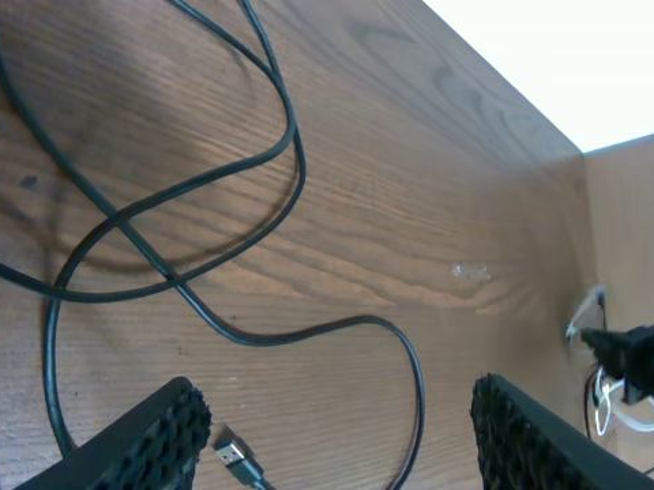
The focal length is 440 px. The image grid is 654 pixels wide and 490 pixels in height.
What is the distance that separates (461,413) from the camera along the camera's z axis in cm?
42.9

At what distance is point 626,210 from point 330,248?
0.749m

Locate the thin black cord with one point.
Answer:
(293,150)

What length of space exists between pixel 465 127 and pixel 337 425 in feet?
1.242

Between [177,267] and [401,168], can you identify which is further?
[401,168]

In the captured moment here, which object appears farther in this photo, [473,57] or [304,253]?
[473,57]

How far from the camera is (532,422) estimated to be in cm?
7.1

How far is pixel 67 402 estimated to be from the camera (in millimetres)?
201

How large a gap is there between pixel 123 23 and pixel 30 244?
0.434 ft

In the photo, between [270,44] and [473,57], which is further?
[473,57]

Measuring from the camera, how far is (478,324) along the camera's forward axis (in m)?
0.479

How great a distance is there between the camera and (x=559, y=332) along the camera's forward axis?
25.63 inches

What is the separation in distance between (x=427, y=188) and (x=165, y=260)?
0.284 metres

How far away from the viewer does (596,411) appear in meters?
0.716

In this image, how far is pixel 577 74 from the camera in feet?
2.102

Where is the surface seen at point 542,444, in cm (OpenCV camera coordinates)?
(3.3, 3.0, 6.6)

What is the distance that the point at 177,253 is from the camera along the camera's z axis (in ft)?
0.816

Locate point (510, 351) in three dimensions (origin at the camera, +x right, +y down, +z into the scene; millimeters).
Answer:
(220, 128, 524)
